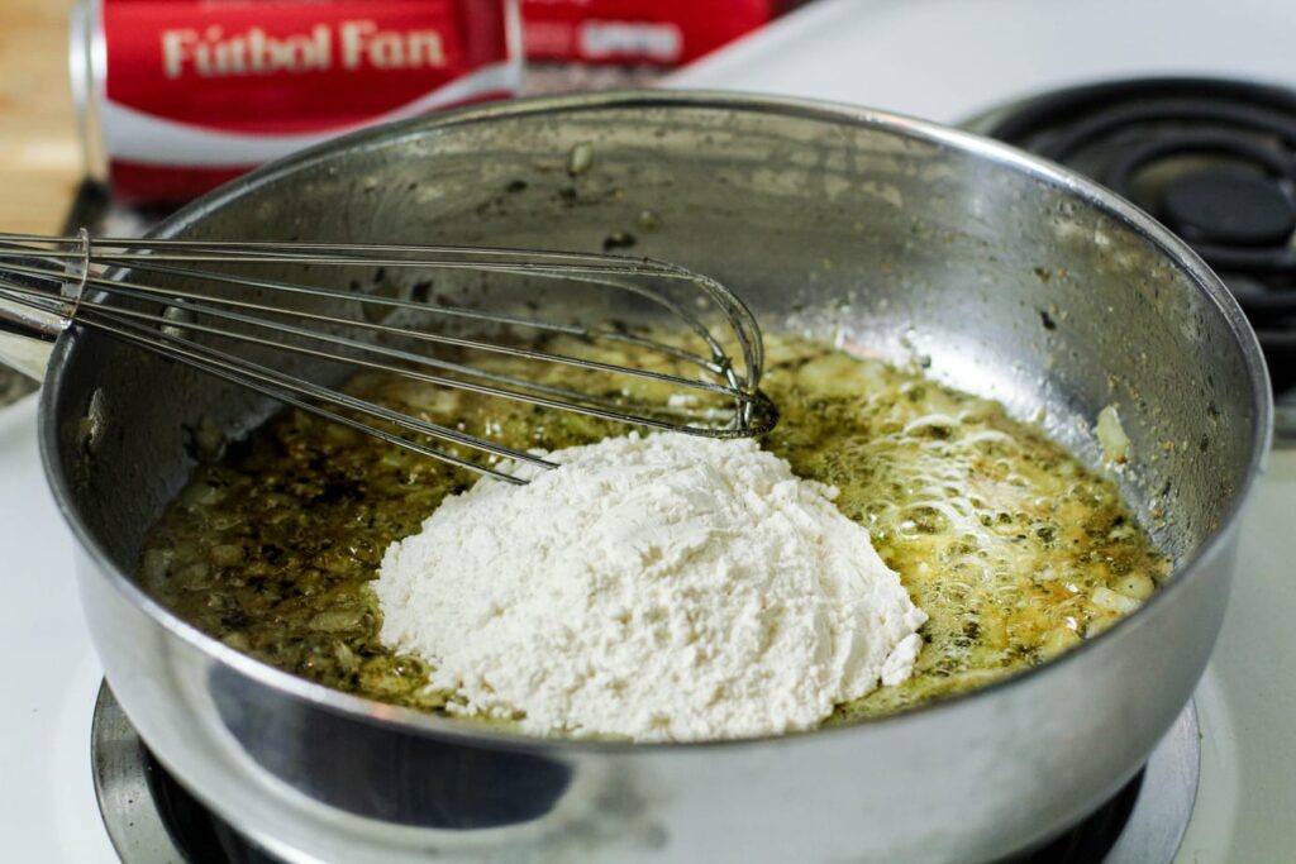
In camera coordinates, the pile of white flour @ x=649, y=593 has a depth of 437 mm.
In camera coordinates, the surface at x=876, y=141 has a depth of 546 mm.
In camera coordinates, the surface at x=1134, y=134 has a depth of 635 mm.
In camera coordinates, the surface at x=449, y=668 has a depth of 441 mm.
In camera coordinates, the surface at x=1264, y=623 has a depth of 482 mm.
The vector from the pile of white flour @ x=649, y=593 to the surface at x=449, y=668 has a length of 44 mm.
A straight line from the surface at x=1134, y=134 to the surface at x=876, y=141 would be 125 mm long.
